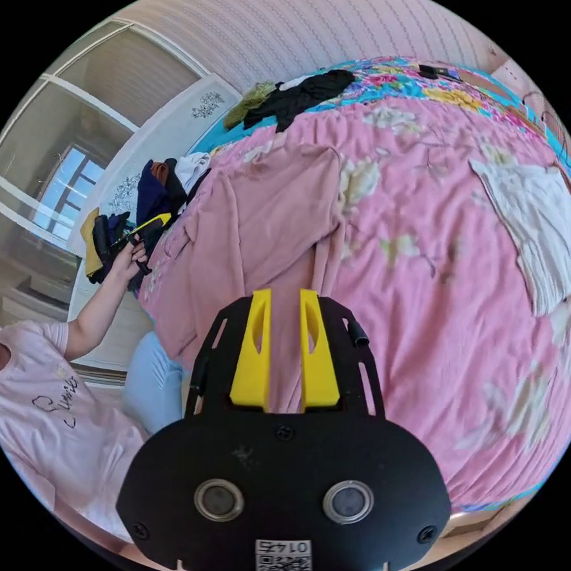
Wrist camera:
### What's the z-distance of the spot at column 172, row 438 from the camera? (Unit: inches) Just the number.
1.4

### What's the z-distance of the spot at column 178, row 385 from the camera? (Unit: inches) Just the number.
16.8

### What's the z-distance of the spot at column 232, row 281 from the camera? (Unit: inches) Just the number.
11.4

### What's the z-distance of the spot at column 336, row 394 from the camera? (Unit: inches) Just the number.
2.3

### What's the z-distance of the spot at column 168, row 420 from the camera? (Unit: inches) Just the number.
13.4

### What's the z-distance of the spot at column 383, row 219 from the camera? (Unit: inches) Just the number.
8.1

